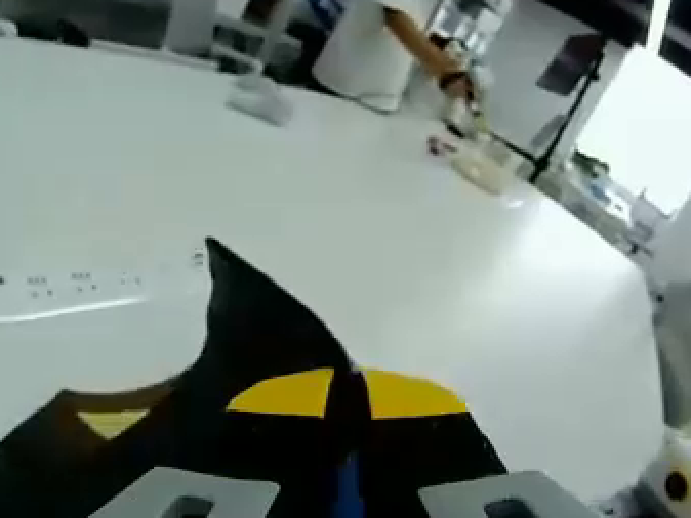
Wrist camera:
Question: How far does the white power strip seen at (64, 287) sit from the spot at (566, 179)? Roughly is fine.
Answer: 325cm

Question: Distance of the spot at (370, 312) relative to the spot at (150, 394)? Roughly is fine.
Answer: 27cm

Question: Checking: how far is the white power strip seen at (64, 287) from my camera right now? Roughly is fine.
Answer: 30cm

